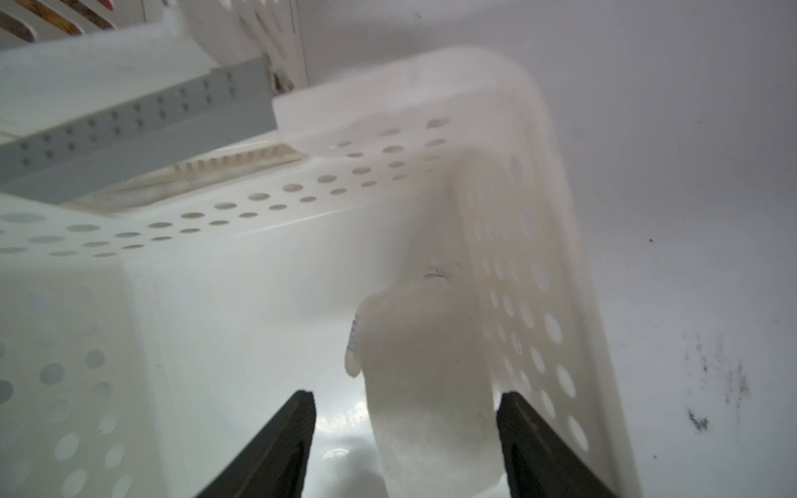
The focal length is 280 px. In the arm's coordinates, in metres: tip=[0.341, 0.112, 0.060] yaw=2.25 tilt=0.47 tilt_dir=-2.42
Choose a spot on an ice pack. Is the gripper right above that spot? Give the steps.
Ice pack: pixel (426, 389)
Spot straight below the gripper: (403, 397)
Gap right in the image ~ 0.008 m
Gap up in the image ~ 0.004 m
Image right, in the arm's axes = (cos(yaw), sin(yaw)) = (cos(2.25), sin(2.25)) = (-0.628, 0.778)
Image up, in the arm's axes = (-sin(yaw), cos(yaw)) = (-0.778, -0.628)
Move = gap right * image right + gap up * image up = 0.008 * (-0.628, 0.778) + 0.004 * (-0.778, -0.628) = (-0.008, 0.004) m
New position = tip + move = (0.341, 0.112) + (-0.008, 0.004) = (0.333, 0.116) m
Length of the move = sqrt((-0.008)**2 + 0.004**2) = 0.009 m
Lined up (within 0.02 m)? 0.009 < 0.02, so yes
